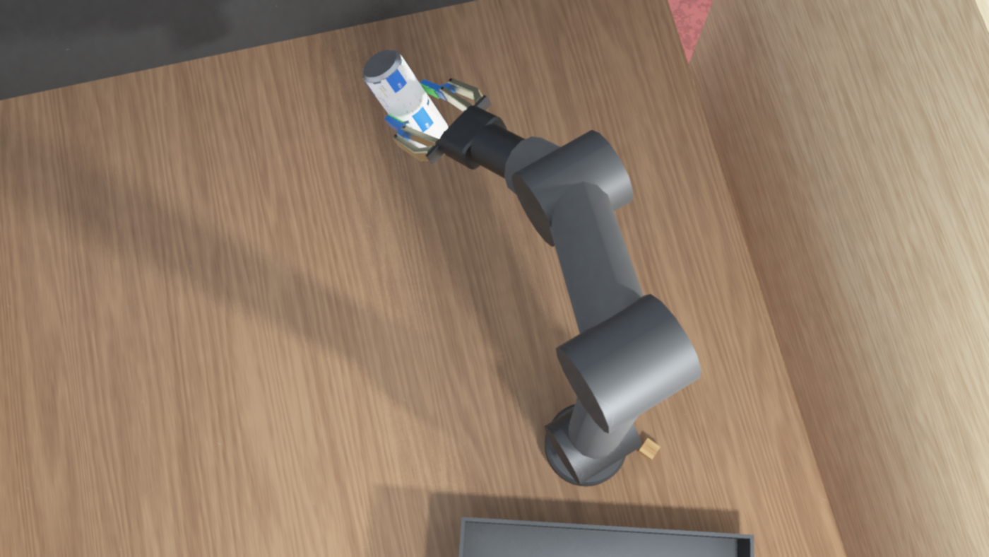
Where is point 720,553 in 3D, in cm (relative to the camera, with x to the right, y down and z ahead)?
(30.8, 37.4, 131.0)

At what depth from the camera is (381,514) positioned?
1.328m

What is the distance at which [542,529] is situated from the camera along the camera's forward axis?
131.9cm

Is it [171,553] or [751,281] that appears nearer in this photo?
[171,553]

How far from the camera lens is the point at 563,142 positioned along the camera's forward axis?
147.6cm

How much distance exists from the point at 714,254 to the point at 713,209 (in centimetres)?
7.1

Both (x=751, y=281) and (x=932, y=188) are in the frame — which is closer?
(x=932, y=188)

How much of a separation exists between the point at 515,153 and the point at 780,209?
0.814 metres

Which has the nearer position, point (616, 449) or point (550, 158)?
point (550, 158)

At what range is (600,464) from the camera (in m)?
1.206

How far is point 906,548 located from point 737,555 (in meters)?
0.342

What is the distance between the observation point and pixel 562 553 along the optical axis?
1310 millimetres

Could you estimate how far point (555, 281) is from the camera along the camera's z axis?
1.417m

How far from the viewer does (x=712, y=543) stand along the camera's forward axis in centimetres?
131.3

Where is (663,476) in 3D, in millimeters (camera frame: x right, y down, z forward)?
(236, 276, 1340)

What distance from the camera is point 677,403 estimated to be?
1368mm

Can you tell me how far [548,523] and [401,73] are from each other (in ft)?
1.969
